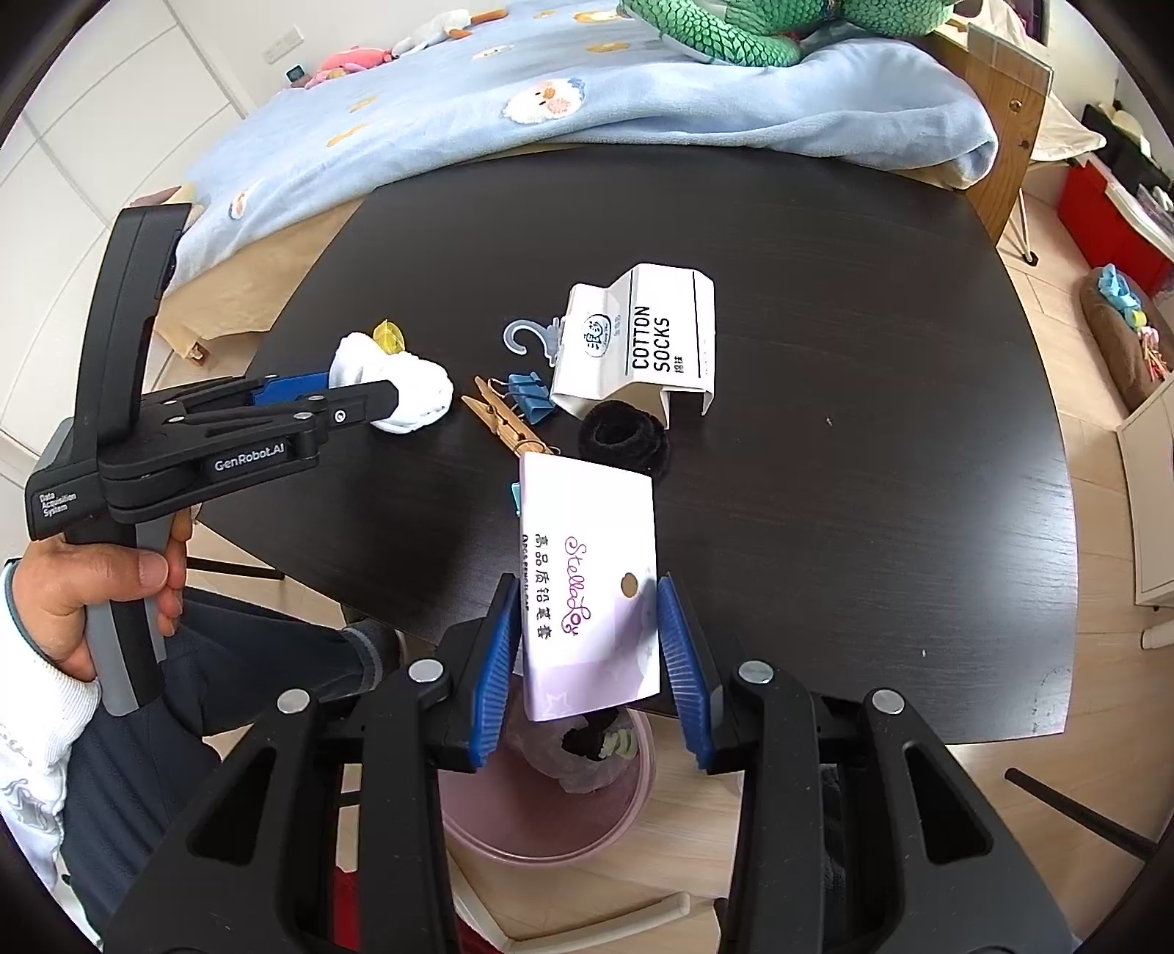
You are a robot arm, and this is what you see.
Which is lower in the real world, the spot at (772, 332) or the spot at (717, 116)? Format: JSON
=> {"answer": "spot at (772, 332)"}
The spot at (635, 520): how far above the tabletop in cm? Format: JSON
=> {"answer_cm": 5.8}
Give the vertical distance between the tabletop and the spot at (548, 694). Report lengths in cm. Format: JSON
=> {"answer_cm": 6.8}
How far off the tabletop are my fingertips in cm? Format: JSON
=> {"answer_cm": 4.4}
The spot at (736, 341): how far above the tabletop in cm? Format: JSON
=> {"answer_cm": 0.0}
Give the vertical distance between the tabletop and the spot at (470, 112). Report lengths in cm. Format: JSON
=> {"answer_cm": 4.2}
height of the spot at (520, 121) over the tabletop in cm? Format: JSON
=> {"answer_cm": 3.0}
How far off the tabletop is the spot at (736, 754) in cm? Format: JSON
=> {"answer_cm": 9.1}
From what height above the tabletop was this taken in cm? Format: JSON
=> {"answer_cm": 17.4}
